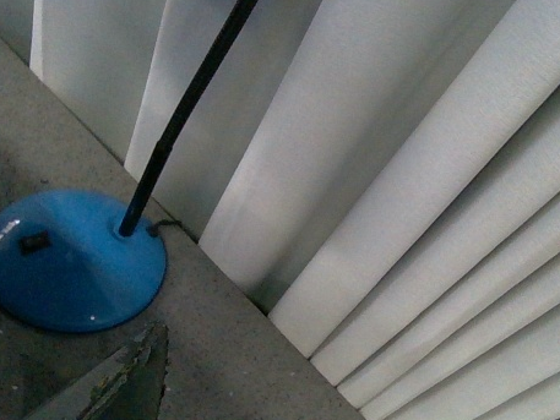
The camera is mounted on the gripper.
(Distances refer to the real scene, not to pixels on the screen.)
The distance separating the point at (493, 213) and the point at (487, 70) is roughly 3 inches.
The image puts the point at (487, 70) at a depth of 10 inches.
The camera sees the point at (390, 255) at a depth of 13 inches.
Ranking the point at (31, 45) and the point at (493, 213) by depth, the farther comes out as the point at (31, 45).
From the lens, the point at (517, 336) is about 12 inches away.
